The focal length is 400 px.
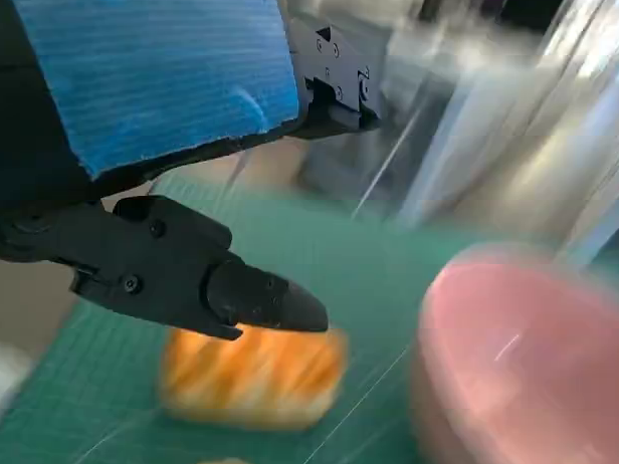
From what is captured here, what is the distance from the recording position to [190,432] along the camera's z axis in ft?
0.737

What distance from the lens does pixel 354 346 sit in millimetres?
296

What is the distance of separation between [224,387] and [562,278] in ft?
0.828

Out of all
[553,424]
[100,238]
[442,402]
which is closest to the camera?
[100,238]

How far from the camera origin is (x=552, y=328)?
29.7 cm

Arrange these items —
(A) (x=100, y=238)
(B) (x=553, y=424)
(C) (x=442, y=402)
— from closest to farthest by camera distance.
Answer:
(A) (x=100, y=238), (C) (x=442, y=402), (B) (x=553, y=424)

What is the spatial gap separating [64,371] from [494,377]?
293mm

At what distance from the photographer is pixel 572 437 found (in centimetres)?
26.8

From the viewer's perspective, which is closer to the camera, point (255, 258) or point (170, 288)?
point (170, 288)

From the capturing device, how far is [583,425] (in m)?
0.272

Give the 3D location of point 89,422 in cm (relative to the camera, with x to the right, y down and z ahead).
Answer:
(-12.3, 10.6, 21.7)

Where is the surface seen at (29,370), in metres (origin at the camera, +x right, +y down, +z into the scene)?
(-0.167, 0.082, 0.231)

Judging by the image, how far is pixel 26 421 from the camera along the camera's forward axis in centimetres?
21.0

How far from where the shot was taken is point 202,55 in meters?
0.060

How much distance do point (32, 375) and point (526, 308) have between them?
1.105ft

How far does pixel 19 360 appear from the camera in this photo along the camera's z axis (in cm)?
23.4

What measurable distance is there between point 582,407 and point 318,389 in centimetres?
19.6

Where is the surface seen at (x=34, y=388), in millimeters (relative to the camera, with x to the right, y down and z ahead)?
(-159, 90, 224)

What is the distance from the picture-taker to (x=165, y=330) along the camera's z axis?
0.271 metres

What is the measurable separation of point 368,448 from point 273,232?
20.3cm

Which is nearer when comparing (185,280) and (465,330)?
(185,280)

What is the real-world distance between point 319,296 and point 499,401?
153 millimetres

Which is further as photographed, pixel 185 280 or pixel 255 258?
pixel 255 258
